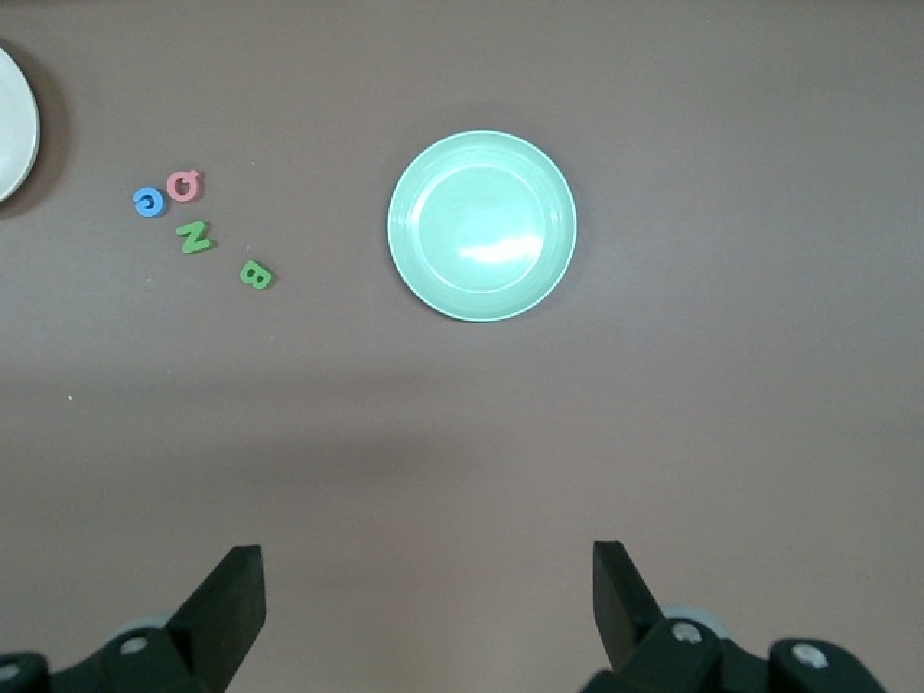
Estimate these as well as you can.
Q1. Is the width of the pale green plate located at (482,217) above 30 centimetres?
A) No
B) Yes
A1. A

